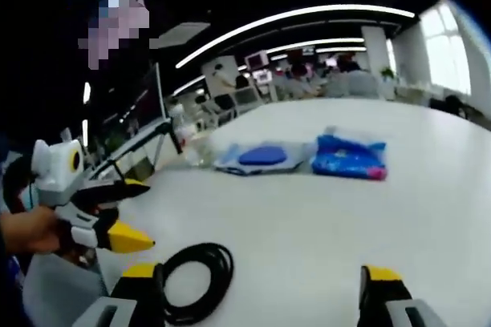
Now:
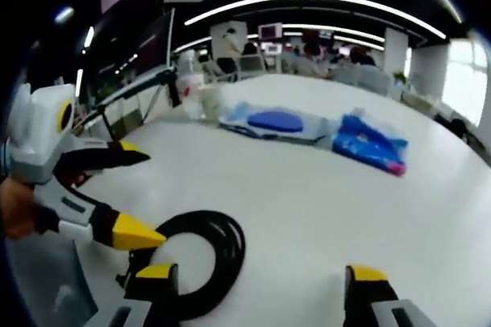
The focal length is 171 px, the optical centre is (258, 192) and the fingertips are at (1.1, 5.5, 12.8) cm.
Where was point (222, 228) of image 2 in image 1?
[214, 253]
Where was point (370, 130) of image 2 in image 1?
[346, 143]
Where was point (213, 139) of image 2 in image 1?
[210, 183]
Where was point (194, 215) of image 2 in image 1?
[196, 247]
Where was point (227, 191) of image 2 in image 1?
[221, 225]
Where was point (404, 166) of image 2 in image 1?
[386, 169]
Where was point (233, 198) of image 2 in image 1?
[226, 230]
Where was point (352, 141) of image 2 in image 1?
[330, 159]
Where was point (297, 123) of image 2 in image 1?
[279, 155]
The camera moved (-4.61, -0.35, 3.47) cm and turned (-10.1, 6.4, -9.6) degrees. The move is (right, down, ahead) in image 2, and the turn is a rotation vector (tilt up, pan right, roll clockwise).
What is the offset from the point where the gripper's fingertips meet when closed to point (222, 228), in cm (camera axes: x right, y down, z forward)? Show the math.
In image 1: (214, 253)
Lens distortion: too large to triangulate
Depth ≈ 15.5 cm
Right of the camera ≈ -3.4 cm
Down from the camera ≈ 3.4 cm
Offset = (right, down, depth) − fingertips = (-3.4, 3.4, 15.5) − (1.1, 5.5, 12.8) = (-4.5, -2.1, 2.7) cm
Would closing now pinch that exact spot? no
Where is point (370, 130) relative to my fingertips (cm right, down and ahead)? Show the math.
In image 1: (346, 143)
Lens distortion: too large to triangulate
Depth ≈ 22.9 cm
Right of the camera ≈ 18.7 cm
Down from the camera ≈ -10.5 cm
Offset = (right, down, depth) − fingertips = (18.7, -10.5, 22.9) − (1.1, 5.5, 12.8) = (17.6, -16.0, 10.1) cm
Would closing now pinch that exact spot? no
